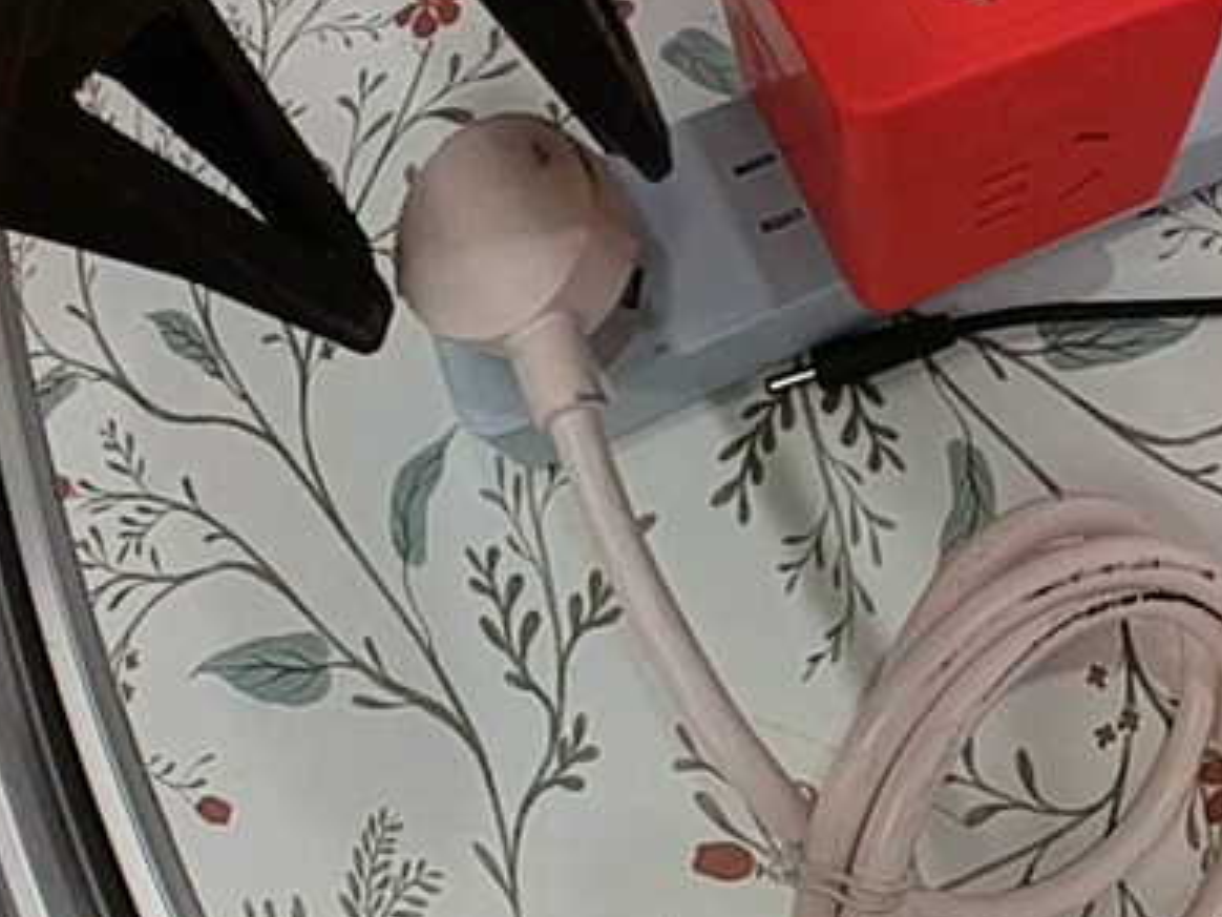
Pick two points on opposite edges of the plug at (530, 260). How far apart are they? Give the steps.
Actual size ≈ 3.3 cm
Opposite edges: (462, 341), (607, 170)
Apparent size = √((607 − 462)² + (341 − 170)²) = 224 px
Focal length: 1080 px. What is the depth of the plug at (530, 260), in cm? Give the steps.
Depth = focal length × actual size ÷ apparent size = 1080 × 3.3 ÷ 224 = 15.9 cm
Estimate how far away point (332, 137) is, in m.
0.232
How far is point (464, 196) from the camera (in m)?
0.153
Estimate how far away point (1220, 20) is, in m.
0.124
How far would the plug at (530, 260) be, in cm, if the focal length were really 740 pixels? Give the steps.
Depth = focal length × actual size ÷ apparent size = 740 × 3.3 ÷ 224 = 10.9 cm
